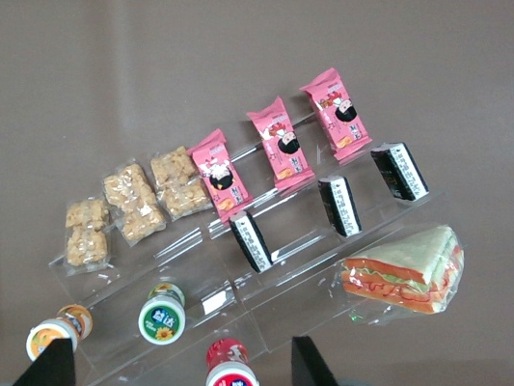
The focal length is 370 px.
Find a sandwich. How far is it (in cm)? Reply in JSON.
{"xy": [412, 272], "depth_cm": 36.3}
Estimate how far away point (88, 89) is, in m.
0.58
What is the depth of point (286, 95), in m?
0.59
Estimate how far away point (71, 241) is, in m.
0.55
